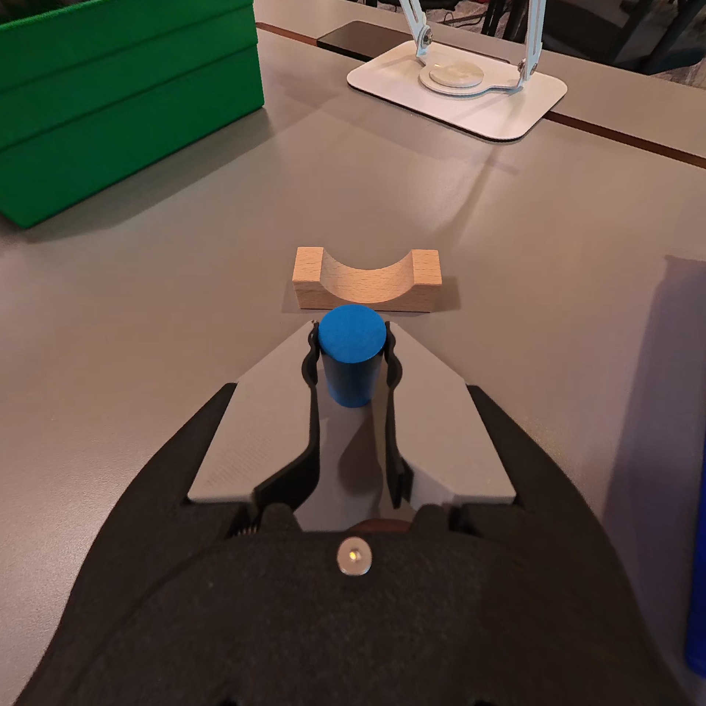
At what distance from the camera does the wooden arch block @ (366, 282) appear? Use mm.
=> 203 millimetres
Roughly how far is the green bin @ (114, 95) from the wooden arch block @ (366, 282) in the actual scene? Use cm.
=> 24.9 centimetres
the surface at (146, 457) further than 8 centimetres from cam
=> Yes
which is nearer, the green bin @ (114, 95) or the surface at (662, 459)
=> The surface at (662, 459)
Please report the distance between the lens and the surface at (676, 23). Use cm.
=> 91.4 centimetres
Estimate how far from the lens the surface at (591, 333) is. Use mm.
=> 195 millimetres
